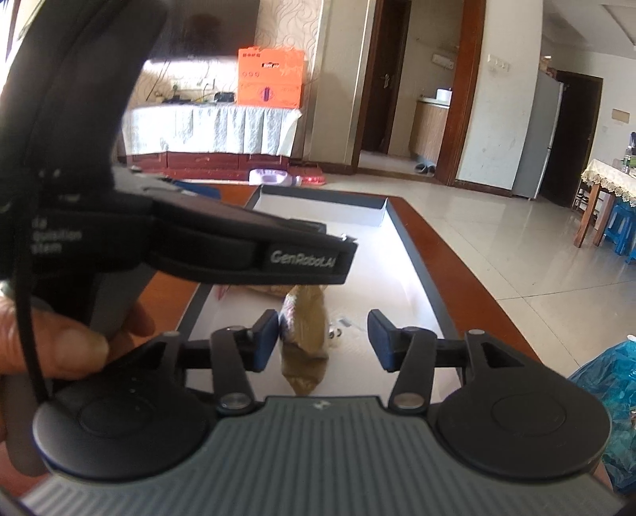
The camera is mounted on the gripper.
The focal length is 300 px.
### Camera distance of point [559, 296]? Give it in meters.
~1.162 meters

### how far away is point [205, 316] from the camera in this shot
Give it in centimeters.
~18.2 centimeters

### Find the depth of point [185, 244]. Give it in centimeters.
~8.8 centimeters

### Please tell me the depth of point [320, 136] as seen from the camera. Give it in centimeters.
~219.1 centimeters

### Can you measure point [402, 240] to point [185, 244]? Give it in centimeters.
~25.5 centimeters

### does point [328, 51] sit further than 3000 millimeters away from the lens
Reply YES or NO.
NO

